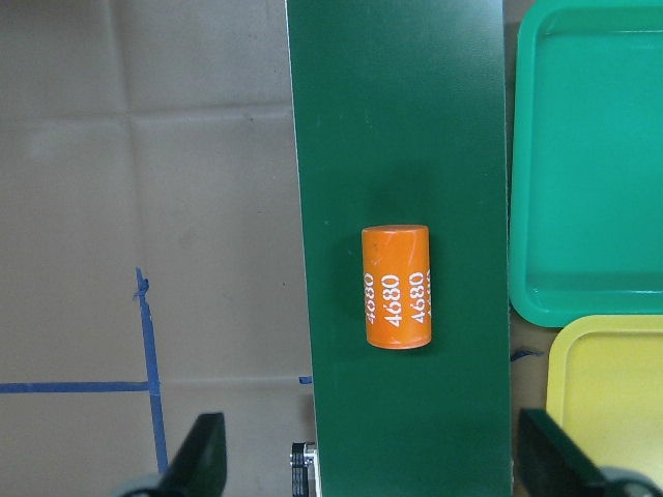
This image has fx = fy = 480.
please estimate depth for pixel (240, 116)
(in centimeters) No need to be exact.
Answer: 41 cm.
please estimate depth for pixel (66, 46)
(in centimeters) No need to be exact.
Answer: 41 cm.
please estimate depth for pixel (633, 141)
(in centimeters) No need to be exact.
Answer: 40 cm.
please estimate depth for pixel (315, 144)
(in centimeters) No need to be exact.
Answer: 34 cm.
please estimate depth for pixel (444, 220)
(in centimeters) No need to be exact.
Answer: 35 cm.
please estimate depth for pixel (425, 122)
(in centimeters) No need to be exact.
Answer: 34 cm.
